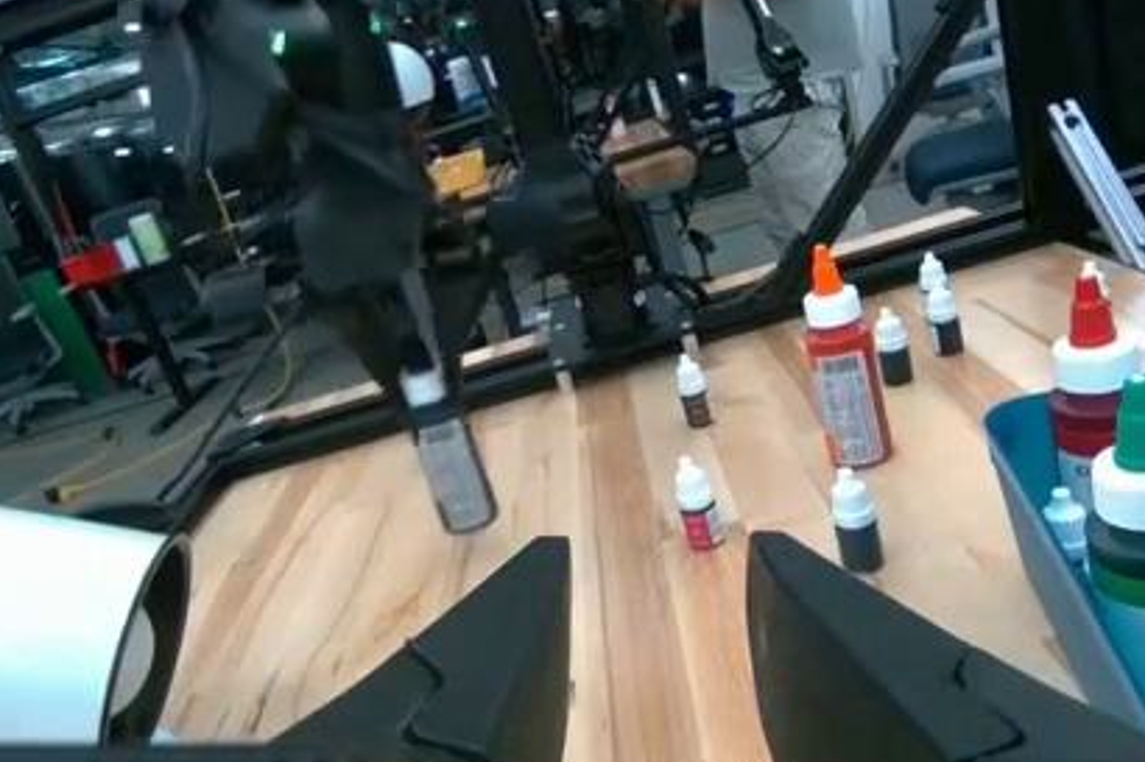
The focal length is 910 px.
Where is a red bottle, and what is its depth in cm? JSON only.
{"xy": [839, 339], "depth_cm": 46.7}
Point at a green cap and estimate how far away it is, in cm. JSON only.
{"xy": [1143, 425], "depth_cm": 24.4}
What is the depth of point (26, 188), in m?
4.006
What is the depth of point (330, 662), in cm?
47.3
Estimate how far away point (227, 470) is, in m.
0.785
